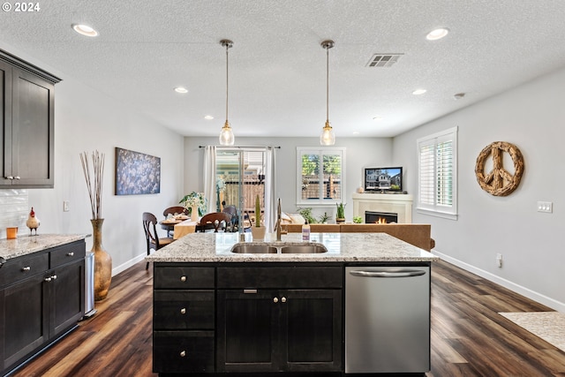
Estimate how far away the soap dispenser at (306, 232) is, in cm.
252.3
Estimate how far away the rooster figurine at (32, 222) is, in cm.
267.2
